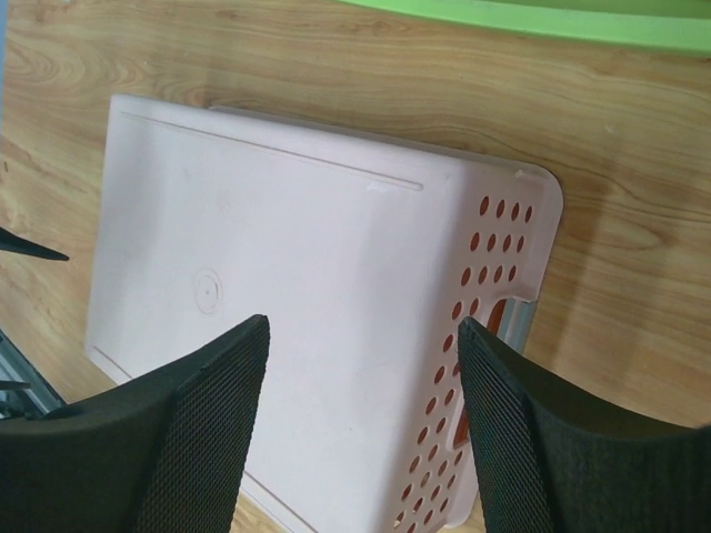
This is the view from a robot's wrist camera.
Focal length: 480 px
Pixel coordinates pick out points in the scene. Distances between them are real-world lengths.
Euclidean the point at x=644, y=78–the point at x=186, y=120: 230 millimeters
the point at x=186, y=120 depth: 266 millimeters
the point at x=644, y=78 depth value: 203 millimeters
the point at x=537, y=480 distance to camera: 70 millimeters
nearer item, the point at x=347, y=70 vs the point at x=47, y=78: The point at x=347, y=70
measured depth of the point at x=366, y=430: 200 millimeters
depth reading for the point at x=33, y=66: 604 millimeters
the point at x=366, y=430–the point at x=347, y=70 distance: 221 millimeters
